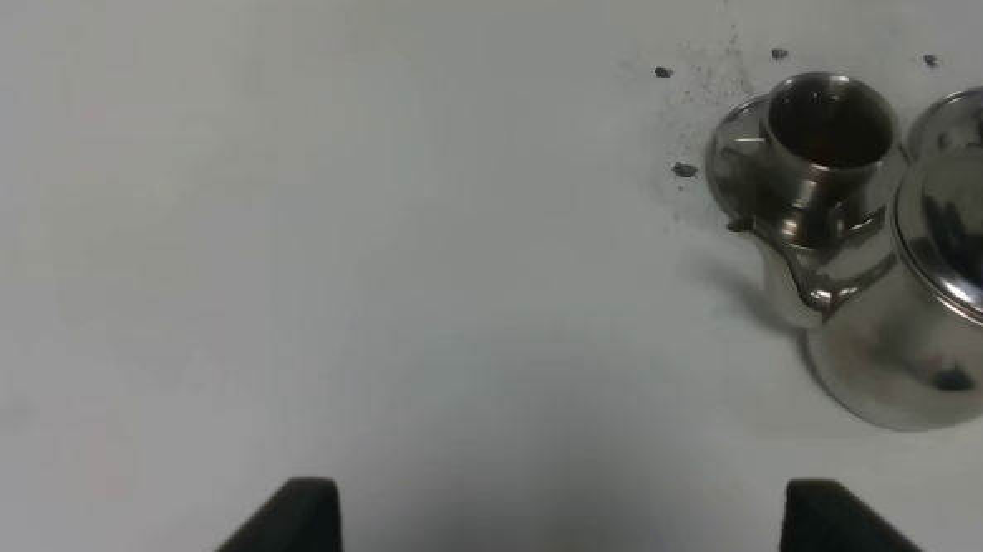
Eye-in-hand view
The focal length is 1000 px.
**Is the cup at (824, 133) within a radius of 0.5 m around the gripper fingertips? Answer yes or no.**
Yes.

